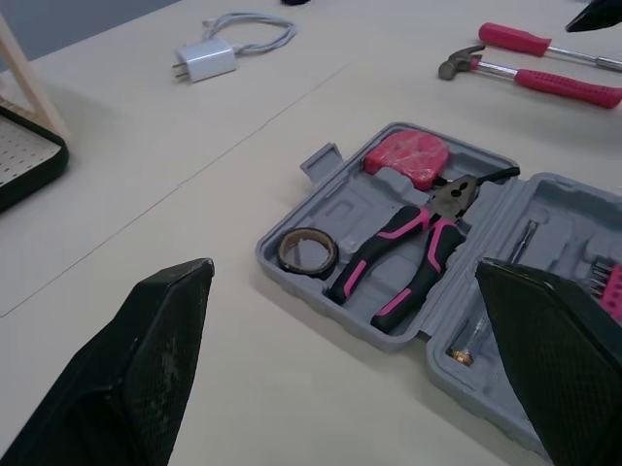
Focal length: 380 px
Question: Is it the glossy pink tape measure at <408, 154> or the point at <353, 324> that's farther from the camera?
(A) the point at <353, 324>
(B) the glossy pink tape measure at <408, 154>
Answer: (B) the glossy pink tape measure at <408, 154>

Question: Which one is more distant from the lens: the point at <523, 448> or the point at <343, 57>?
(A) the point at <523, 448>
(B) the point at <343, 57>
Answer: (B) the point at <343, 57>

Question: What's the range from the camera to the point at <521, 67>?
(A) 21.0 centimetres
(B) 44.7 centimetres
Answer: (B) 44.7 centimetres

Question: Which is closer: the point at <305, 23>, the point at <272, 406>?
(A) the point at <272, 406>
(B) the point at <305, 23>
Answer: (A) the point at <272, 406>

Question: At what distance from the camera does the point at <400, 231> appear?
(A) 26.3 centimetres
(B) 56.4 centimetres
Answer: (A) 26.3 centimetres

